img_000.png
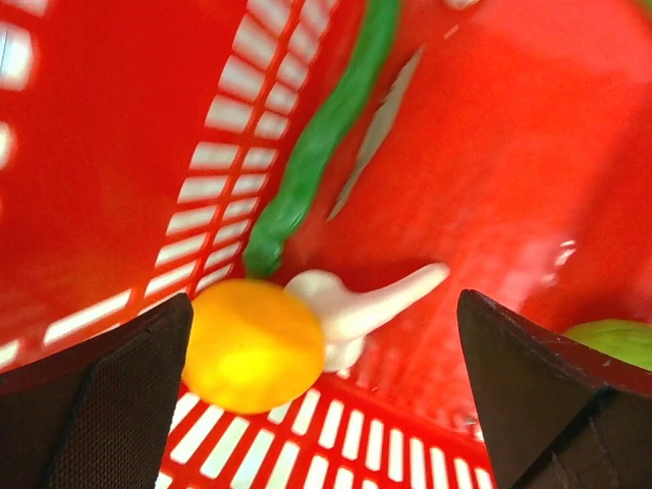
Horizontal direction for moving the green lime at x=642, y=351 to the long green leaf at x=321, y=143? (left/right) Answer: left
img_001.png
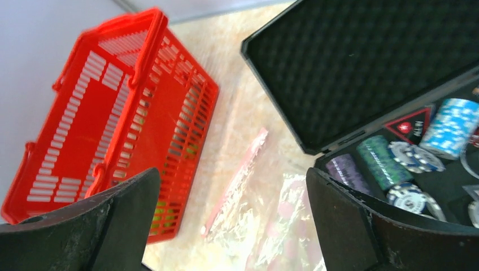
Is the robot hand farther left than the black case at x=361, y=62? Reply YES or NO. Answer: YES
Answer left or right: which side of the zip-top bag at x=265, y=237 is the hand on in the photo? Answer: left
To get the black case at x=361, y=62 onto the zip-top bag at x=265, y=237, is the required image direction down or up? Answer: down
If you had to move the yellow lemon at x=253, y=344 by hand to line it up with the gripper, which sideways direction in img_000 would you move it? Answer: right
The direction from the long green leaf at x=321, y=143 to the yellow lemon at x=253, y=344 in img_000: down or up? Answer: down
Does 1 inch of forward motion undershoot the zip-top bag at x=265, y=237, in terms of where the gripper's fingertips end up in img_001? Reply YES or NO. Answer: YES
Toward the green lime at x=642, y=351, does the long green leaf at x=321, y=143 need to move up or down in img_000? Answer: down
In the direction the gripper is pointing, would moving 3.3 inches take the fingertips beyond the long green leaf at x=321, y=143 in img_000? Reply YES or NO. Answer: NO
